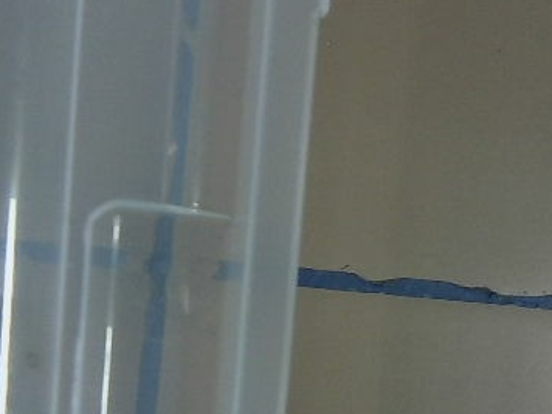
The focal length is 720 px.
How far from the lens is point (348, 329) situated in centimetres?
37.8

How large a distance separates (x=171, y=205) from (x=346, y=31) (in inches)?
5.00

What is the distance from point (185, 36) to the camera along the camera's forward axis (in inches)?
14.52

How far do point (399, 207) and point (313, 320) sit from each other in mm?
75

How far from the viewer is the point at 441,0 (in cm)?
37.6

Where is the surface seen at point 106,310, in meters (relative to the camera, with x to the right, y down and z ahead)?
(-0.085, 0.052, 0.369)

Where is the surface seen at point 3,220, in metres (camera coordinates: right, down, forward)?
(-0.132, 0.007, 0.365)

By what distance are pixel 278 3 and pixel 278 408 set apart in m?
0.210

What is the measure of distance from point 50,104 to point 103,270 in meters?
0.085

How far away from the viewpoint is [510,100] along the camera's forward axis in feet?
1.247

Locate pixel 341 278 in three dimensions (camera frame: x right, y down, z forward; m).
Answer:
(0.035, 0.038, 0.377)

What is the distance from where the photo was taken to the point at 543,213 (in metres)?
0.383

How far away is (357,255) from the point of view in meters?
0.377

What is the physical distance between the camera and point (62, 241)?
0.367 meters

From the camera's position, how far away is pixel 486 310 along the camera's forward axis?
15.05 inches

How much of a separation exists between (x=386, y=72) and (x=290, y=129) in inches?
2.33

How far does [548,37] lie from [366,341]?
192 millimetres

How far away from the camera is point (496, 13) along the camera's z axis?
0.378 meters
